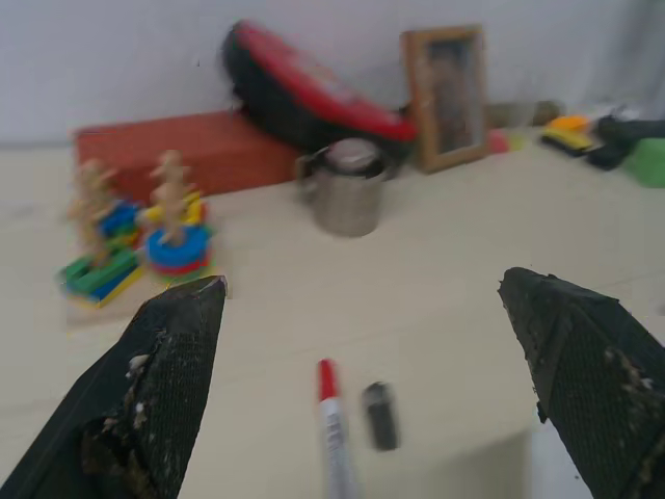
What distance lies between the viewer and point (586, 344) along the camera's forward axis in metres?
0.070

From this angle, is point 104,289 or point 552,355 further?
point 104,289

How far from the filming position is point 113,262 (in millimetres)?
333

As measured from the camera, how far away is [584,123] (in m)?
0.685

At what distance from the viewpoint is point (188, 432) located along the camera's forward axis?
0.074 metres

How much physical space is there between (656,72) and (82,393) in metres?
1.062

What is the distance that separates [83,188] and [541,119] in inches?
28.80

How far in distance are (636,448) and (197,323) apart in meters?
0.077

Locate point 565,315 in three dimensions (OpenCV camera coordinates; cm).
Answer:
(4.4, 1.2, 7.6)

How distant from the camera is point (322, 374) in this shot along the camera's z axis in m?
0.287

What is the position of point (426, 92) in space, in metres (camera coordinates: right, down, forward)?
(0.123, -0.208, 0.532)

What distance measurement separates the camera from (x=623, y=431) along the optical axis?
0.206ft

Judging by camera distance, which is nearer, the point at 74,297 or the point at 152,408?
the point at 152,408

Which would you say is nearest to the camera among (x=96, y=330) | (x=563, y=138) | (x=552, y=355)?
(x=552, y=355)

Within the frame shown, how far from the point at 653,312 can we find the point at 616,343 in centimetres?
38.8

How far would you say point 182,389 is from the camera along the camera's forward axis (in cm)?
7.3

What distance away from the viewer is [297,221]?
451mm

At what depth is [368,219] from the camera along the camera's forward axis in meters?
0.433

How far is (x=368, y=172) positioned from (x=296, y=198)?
0.114m

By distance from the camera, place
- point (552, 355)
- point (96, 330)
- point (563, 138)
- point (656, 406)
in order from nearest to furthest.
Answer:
point (656, 406) → point (552, 355) → point (96, 330) → point (563, 138)

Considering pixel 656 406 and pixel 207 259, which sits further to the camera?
pixel 207 259

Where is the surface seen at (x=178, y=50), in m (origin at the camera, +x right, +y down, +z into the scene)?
(-0.201, -0.263, 0.530)
